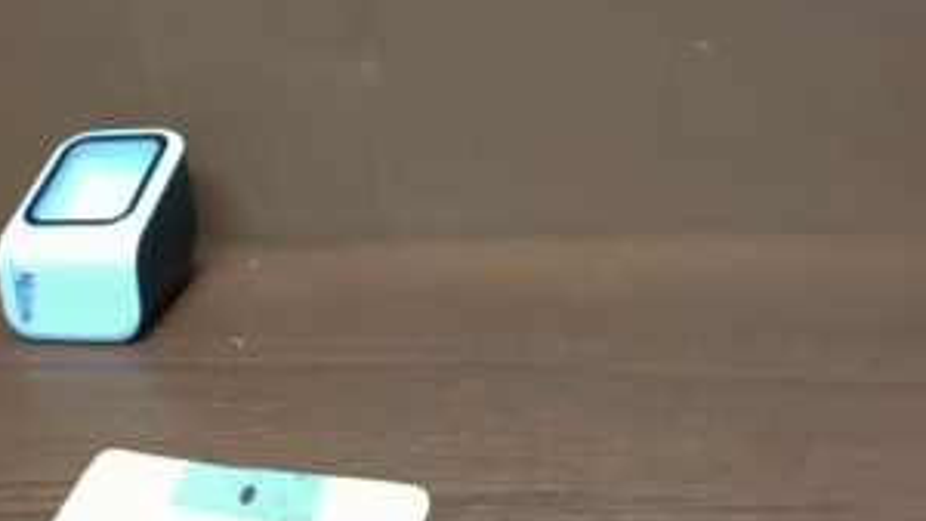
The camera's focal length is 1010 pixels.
For the white barcode scanner, the width is 11.3 cm.
The image puts the white barcode scanner at a depth of 54.7 cm.
